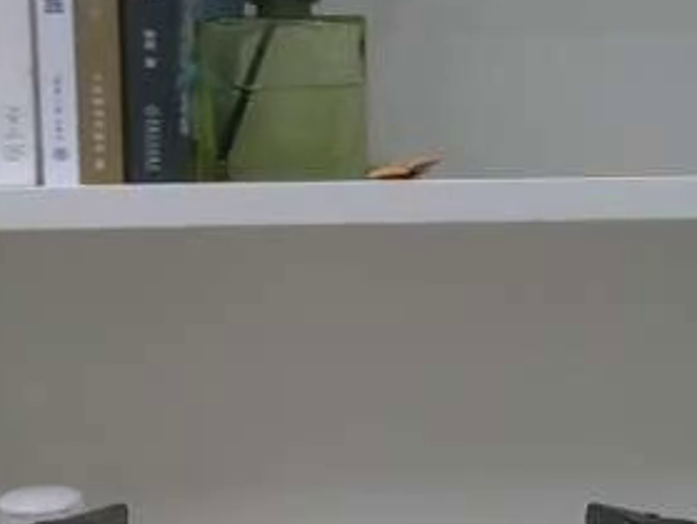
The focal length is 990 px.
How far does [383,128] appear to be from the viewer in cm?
64.8

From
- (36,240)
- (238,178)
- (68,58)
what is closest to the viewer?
(68,58)

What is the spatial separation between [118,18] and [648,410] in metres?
0.436

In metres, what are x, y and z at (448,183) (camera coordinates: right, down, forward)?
(0.042, -0.033, 0.419)

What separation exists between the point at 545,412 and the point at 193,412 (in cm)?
23.7

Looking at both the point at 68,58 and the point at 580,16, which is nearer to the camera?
the point at 68,58

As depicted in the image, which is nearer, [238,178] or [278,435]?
[238,178]

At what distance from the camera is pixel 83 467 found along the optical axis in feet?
2.120

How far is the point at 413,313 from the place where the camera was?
658 mm

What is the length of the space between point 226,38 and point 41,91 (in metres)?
0.112

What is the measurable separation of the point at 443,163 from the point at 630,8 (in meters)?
0.159

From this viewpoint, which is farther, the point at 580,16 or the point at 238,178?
the point at 580,16

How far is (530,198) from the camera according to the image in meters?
0.421

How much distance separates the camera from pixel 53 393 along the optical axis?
64.2cm

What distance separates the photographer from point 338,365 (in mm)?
656

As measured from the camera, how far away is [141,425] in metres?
0.648

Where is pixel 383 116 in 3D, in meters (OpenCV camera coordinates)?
(0.022, -0.095, 0.648)

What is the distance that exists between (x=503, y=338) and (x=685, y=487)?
0.166 meters

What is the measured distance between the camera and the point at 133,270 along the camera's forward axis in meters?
0.642

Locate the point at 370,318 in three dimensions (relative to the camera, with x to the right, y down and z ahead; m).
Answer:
(0.014, 0.038, 0.656)

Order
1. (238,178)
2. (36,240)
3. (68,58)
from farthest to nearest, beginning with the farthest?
(36,240) > (238,178) > (68,58)

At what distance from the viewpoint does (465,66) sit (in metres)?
0.652

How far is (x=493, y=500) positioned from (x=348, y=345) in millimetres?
146
